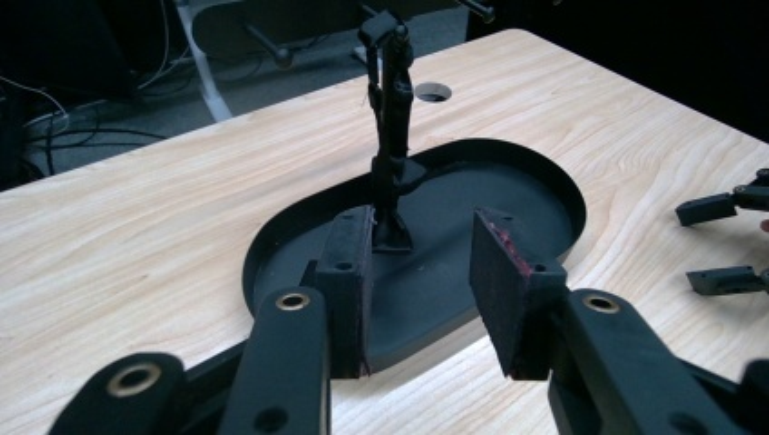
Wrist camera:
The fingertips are 0.18 m off the work surface.
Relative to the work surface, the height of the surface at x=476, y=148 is 0.02 m.
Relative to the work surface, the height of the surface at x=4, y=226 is 0.00 m.
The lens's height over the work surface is 0.27 m.
